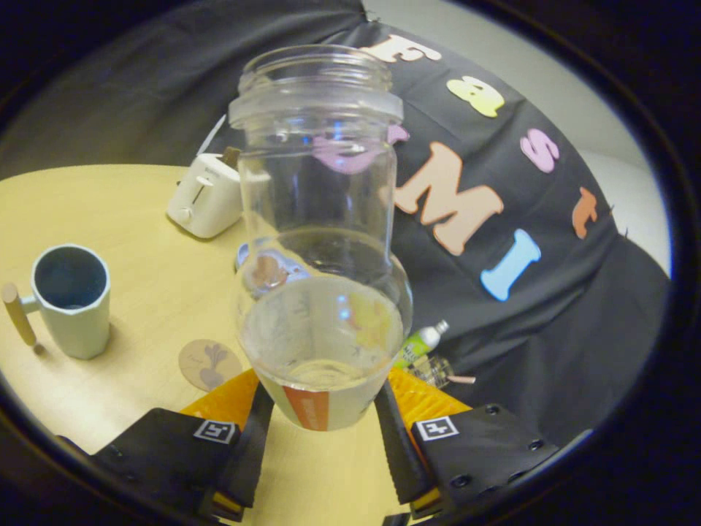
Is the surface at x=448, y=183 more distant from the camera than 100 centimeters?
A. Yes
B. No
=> B. No
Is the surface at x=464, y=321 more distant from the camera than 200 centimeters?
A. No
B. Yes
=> A. No
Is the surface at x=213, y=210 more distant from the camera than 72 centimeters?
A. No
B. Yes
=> A. No
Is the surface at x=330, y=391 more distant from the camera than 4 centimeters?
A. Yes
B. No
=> A. Yes
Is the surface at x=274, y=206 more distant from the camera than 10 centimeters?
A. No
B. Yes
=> A. No
